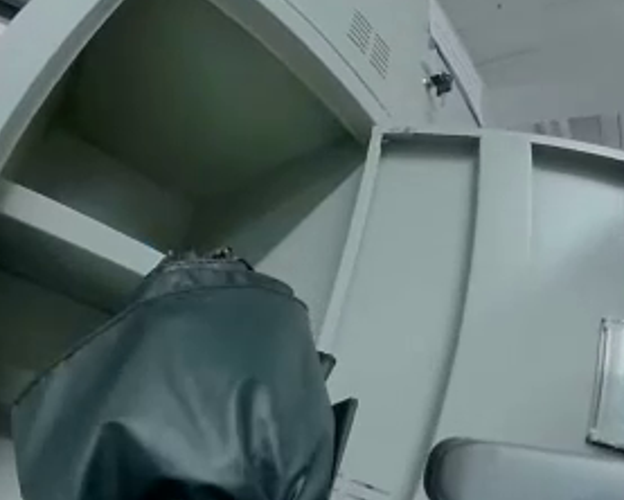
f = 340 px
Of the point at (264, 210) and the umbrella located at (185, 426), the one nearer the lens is the umbrella located at (185, 426).
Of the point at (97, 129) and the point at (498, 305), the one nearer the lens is the point at (498, 305).
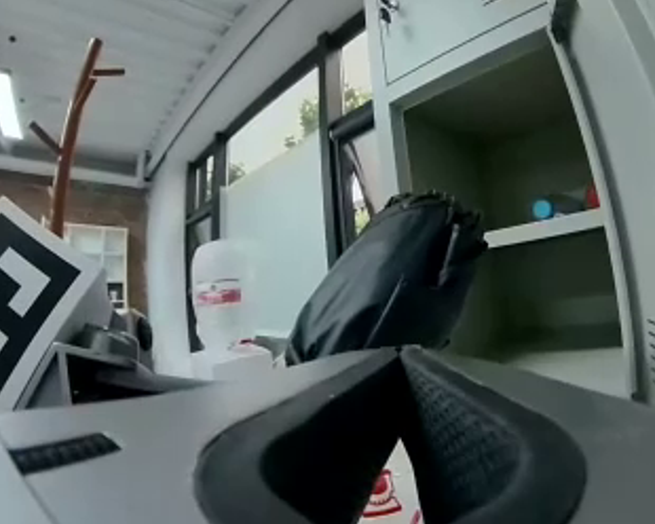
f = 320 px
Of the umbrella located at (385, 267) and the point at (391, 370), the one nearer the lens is the point at (391, 370).
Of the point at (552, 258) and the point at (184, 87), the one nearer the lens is the point at (552, 258).
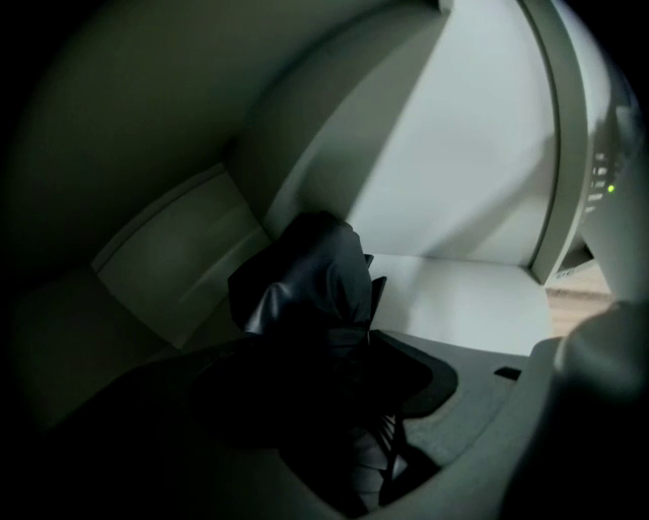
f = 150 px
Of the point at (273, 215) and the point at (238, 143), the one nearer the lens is the point at (238, 143).
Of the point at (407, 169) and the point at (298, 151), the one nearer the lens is the point at (407, 169).
